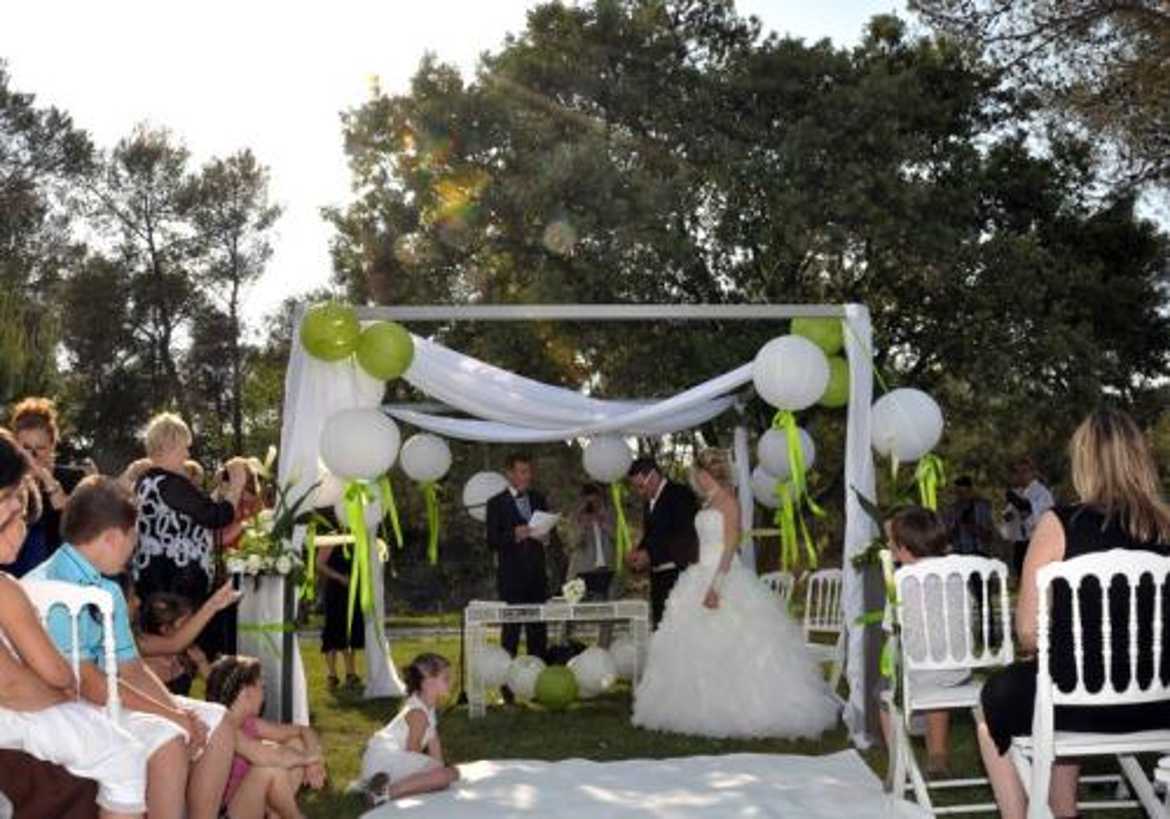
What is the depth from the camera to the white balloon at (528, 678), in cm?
904.7
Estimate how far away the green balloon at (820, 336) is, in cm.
810.5
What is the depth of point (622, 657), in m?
9.727
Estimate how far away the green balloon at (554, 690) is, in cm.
880.5
